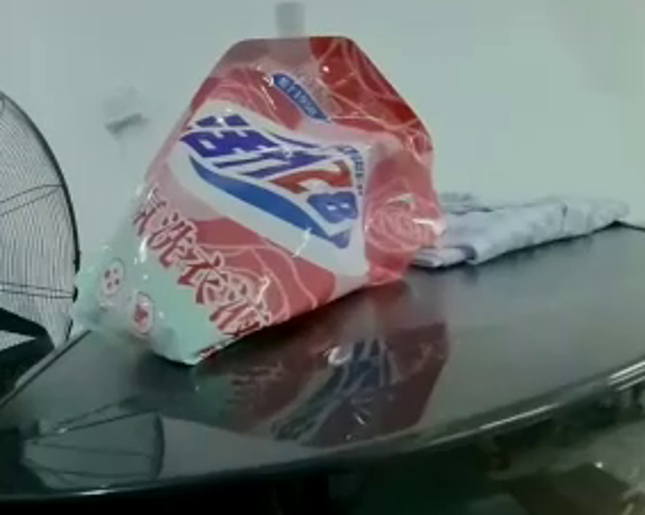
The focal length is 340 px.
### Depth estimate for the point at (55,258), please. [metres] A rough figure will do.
around 0.51 m

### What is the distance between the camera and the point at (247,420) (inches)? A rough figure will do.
around 4 in

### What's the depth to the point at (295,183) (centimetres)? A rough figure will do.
around 21 cm

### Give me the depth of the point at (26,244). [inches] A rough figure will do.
around 19 in

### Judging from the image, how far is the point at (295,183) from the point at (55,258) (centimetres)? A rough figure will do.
around 54 cm

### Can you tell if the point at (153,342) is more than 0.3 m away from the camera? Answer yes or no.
no

